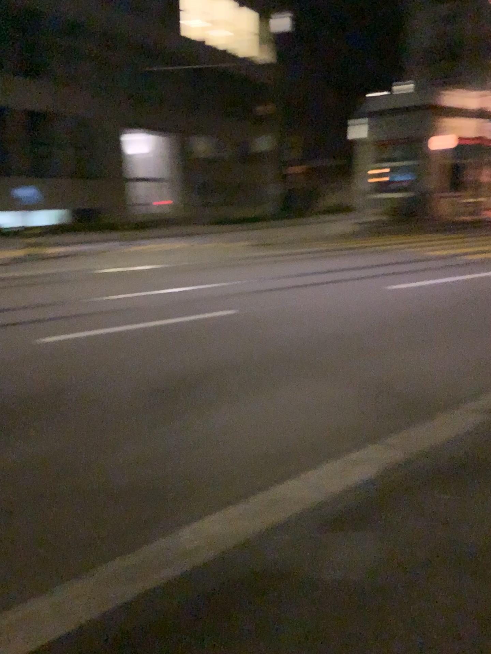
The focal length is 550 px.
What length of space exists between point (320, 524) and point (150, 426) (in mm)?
1819

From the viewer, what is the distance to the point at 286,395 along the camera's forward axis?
15.3 ft

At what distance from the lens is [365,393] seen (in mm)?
4625

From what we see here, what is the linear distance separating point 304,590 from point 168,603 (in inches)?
21.7

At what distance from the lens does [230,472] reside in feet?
11.3

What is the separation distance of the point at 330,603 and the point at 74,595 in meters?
1.06

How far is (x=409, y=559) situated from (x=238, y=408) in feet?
7.35

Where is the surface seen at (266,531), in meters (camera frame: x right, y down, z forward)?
(0.10, 1.03, 2.68)

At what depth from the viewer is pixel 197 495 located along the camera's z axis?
10.4ft

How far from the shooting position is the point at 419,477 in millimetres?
3088

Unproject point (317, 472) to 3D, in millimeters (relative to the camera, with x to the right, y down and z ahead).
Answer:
(431, 907, 3260)

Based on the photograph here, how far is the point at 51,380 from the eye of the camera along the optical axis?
494cm

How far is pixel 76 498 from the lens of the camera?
3.17 metres

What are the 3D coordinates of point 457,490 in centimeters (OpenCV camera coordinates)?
(113, 91, 292)

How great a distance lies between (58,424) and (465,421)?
2948mm

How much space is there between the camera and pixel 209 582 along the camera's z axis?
2.31 metres

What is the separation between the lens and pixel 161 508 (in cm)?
305
